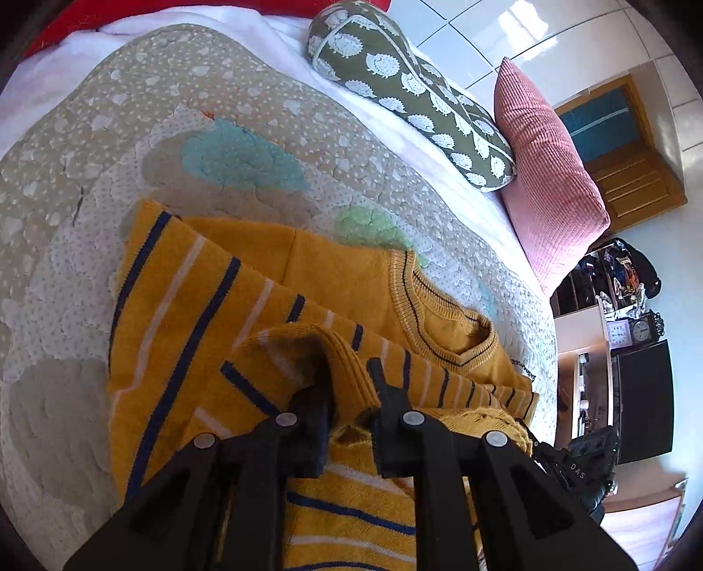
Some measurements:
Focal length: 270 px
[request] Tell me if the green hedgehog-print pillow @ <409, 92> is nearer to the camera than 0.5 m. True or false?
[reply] True
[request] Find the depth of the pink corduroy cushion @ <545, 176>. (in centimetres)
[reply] 29.8
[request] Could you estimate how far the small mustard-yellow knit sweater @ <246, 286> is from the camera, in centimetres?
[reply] 12.1
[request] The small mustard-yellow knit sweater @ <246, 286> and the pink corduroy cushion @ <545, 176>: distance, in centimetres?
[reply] 42.4
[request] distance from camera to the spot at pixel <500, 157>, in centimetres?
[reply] 35.8
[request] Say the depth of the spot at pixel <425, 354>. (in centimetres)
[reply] 19.9
